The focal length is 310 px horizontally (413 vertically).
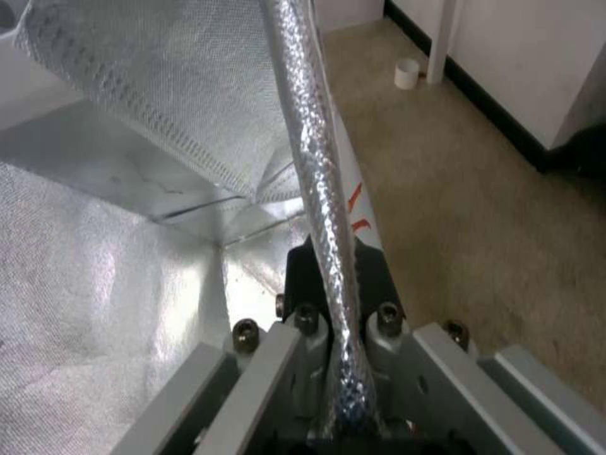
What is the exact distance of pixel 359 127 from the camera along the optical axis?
1004 millimetres

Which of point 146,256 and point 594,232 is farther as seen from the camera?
point 594,232

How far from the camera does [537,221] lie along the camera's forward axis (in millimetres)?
761

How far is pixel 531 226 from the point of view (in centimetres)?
75.6

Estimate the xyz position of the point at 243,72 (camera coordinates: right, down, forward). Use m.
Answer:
(-0.028, -0.058, 0.148)

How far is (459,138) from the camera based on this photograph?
940mm

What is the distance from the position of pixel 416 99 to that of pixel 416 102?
0.014 m

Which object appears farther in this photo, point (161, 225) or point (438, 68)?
point (438, 68)

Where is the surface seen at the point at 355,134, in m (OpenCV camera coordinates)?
(0.173, -0.232, 0.983)

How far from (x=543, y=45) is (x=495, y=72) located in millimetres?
153

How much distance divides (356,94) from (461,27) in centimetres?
37.8

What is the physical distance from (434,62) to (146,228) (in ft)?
3.610

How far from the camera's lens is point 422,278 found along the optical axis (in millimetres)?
698

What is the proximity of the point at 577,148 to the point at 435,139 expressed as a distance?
355 millimetres

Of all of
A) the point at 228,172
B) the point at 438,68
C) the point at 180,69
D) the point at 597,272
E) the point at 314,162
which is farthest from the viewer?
the point at 438,68

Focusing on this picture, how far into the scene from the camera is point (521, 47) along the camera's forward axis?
827mm

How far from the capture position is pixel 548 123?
801 mm

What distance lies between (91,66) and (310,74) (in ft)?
0.281

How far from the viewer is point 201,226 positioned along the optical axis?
274 mm

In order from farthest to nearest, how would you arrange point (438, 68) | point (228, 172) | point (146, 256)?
point (438, 68)
point (146, 256)
point (228, 172)

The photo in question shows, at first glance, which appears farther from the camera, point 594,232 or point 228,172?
point 594,232

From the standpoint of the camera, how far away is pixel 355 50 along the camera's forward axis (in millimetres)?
1264

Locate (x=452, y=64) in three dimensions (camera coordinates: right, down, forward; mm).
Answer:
(538, -447, 1073)
